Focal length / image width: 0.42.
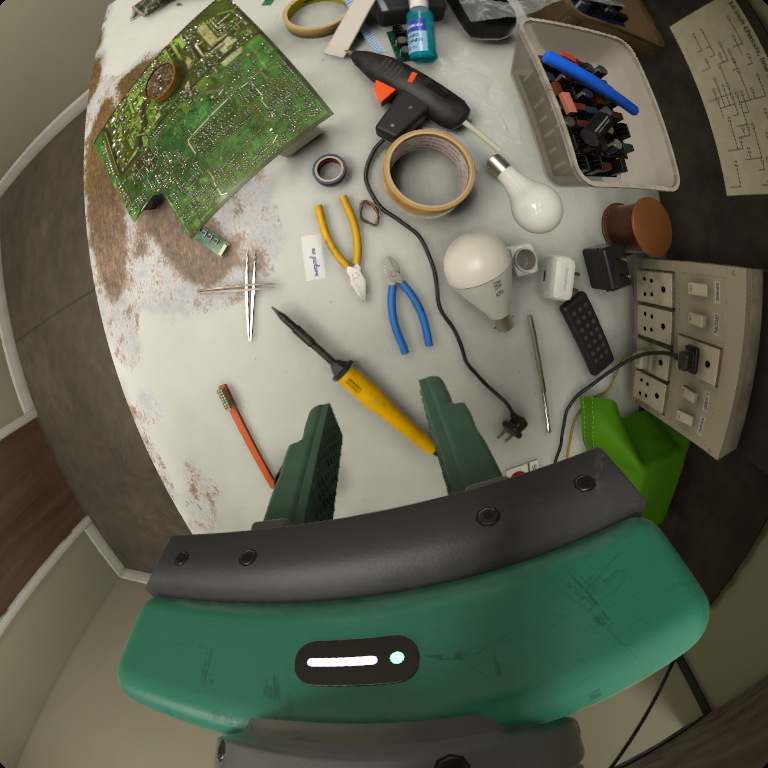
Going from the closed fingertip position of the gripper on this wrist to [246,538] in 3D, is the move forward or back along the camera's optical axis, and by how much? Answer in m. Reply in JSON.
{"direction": "back", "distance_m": 0.088}

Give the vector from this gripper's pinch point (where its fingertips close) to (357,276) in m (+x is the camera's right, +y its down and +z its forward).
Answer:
(-0.026, -0.125, 0.177)

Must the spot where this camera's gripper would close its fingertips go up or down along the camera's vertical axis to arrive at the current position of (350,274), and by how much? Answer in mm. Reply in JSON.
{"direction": "up", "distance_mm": 128}

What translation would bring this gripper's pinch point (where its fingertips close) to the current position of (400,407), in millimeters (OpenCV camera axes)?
(22, 16, 236)

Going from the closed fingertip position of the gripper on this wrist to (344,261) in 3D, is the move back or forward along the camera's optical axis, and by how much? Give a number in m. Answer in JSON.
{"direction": "forward", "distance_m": 0.171}

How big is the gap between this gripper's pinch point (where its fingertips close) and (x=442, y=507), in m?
0.094

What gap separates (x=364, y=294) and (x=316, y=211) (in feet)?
0.345

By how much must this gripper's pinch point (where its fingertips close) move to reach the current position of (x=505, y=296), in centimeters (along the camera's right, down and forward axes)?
(12.3, -9.9, 14.7)

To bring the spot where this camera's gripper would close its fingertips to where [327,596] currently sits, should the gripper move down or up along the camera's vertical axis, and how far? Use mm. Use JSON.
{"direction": "down", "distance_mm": 25}

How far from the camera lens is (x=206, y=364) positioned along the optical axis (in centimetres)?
36.8

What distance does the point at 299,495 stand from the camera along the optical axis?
9.5cm

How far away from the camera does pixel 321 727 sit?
0.075 feet

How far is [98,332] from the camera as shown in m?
1.092

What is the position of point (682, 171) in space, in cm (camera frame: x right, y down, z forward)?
(38.5, -27.4, 22.5)

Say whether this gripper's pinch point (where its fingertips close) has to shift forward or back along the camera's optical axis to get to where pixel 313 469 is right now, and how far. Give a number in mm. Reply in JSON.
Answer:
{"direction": "back", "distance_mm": 47}

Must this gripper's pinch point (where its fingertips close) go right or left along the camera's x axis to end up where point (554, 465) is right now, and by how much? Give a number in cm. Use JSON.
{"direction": "right", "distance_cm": 3.8}

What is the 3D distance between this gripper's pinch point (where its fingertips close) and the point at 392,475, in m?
0.291

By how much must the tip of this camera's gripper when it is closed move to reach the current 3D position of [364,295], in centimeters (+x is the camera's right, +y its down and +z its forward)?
(-1.8, -10.6, 18.5)
